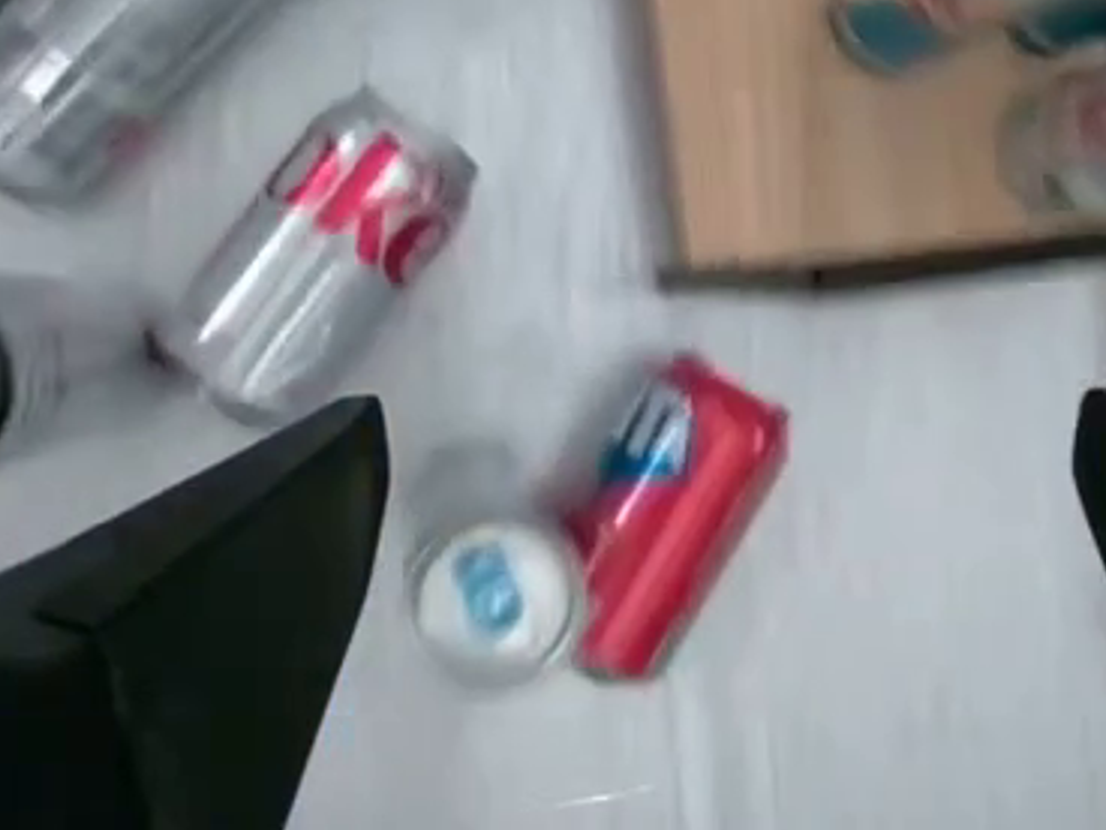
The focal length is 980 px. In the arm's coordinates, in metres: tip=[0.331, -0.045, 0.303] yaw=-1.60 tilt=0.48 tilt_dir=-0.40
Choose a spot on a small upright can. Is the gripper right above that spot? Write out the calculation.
Small upright can: at (488, 596)
Going straight down, the gripper lands at: (527, 396)
Offset right in the picture ~ -0.020 m
Offset up in the picture ~ -0.055 m
Picture right, in the arm's axes = (cos(yaw), sin(yaw)) = (cos(-1.60), sin(-1.60)) = (-0.029, -1.000)
Picture up, in the arm's axes = (-sin(yaw), cos(yaw)) = (1.000, -0.029)
Move = offset right * picture right + offset up * picture up = -0.020 * (-0.029, -1.000) + (-0.055) * (1.000, -0.029) = (-0.054, 0.022) m
Goal = tip + move = (0.331, -0.045) + (-0.054, 0.022) = (0.277, -0.023) m
Distance to move = sqrt((-0.054)**2 + 0.022**2) = 0.058 m
Lined up (within 0.02 m)? 0.058 >= 0.02, so no
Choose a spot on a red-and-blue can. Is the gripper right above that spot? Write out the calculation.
Red-and-blue can: at (674, 506)
Going straight down, the gripper lands at: (527, 396)
Offset right in the picture ~ 0.050 m
Offset up in the picture ~ -0.040 m
Picture right, in the arm's axes = (cos(yaw), sin(yaw)) = (cos(-1.60), sin(-1.60)) = (-0.029, -1.000)
Picture up, in the arm's axes = (-sin(yaw), cos(yaw)) = (1.000, -0.029)
Move = offset right * picture right + offset up * picture up = 0.050 * (-0.029, -1.000) + (-0.040) * (1.000, -0.029) = (-0.041, -0.049) m
Goal = tip + move = (0.331, -0.045) + (-0.041, -0.049) = (0.290, -0.094) m
Distance to move = sqrt((-0.041)**2 + (-0.049)**2) = 0.064 m
Lined up (within 0.02 m)? 0.064 >= 0.02, so no
